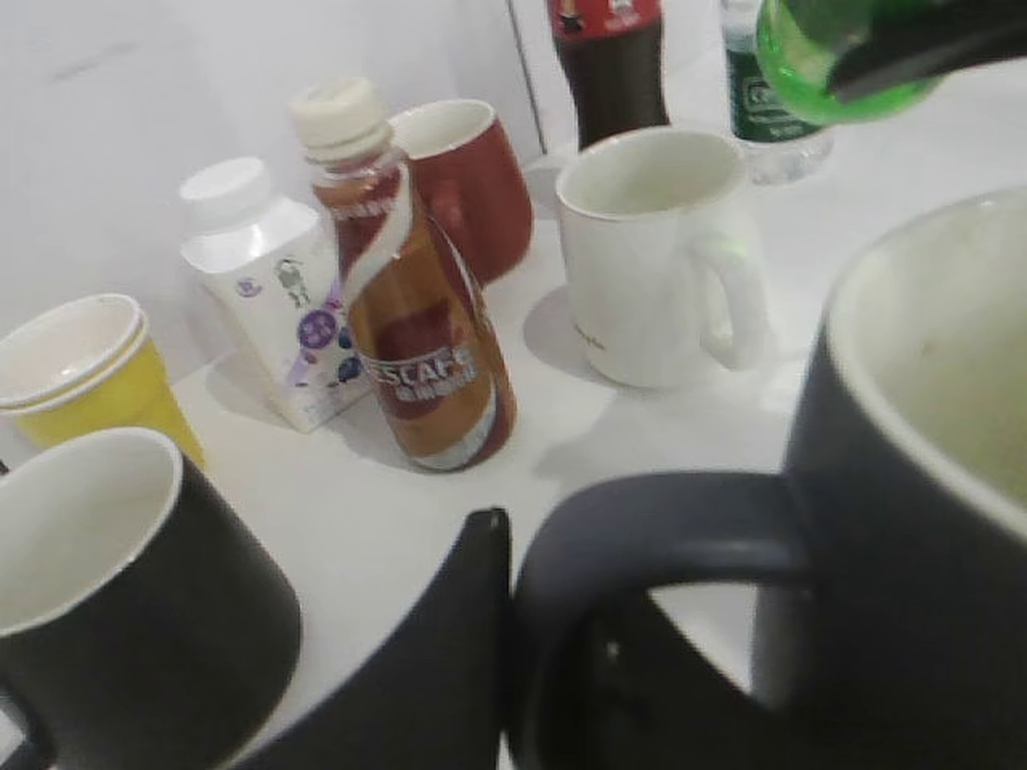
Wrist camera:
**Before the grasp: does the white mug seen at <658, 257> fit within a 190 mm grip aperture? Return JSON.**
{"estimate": true}

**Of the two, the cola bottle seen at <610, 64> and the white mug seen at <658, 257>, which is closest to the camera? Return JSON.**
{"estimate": "white mug"}

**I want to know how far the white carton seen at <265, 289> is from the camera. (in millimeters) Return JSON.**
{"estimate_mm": 353}

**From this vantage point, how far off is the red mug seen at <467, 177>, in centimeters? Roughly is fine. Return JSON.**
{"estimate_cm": 43}

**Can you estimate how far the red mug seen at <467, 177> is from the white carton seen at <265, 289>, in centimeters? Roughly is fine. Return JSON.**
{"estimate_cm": 13}

